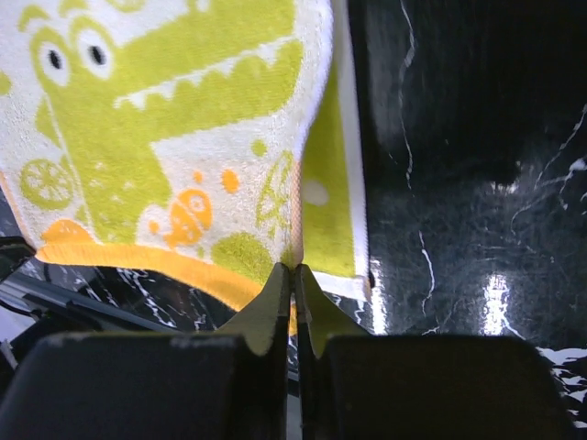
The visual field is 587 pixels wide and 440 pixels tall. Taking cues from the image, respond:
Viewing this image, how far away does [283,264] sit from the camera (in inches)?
5.73

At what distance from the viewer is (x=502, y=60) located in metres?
0.113

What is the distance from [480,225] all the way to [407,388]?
134mm

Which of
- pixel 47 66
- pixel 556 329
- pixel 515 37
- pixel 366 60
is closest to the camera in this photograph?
pixel 515 37

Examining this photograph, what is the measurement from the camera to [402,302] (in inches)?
7.54

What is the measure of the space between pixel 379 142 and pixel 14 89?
220mm

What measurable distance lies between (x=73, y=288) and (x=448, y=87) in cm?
47.8

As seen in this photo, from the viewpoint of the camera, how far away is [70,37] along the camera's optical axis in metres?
0.175

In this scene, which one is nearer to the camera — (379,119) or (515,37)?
(515,37)

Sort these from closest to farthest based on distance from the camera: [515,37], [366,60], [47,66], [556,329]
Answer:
[515,37]
[366,60]
[556,329]
[47,66]

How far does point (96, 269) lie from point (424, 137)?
36.0 cm

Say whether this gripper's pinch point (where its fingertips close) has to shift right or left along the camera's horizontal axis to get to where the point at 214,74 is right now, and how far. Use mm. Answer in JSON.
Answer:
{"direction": "left", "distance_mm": 33}

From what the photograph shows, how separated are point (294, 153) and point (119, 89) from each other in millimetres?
104

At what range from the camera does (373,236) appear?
17.7 cm

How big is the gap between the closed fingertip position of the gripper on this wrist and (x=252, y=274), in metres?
0.036

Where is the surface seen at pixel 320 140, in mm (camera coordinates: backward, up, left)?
(-153, 36, -10)

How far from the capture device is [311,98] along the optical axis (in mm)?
135

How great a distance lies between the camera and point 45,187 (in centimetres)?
23.9

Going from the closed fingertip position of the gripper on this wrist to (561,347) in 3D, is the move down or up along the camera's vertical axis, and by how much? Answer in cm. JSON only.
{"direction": "down", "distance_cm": 3.7}

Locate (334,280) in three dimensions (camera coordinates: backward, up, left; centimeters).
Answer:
(-19.9, -3.1, -2.1)

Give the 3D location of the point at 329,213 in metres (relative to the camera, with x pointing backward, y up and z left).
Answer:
(-0.176, 0.005, -0.016)

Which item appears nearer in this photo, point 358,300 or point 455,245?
point 455,245

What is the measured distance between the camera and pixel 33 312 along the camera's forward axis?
21.39 inches

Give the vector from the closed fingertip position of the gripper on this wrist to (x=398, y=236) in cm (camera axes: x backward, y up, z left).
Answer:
(-2.1, 1.3, -5.0)

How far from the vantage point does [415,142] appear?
141mm

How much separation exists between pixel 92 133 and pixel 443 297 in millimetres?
211

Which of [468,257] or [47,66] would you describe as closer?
[468,257]
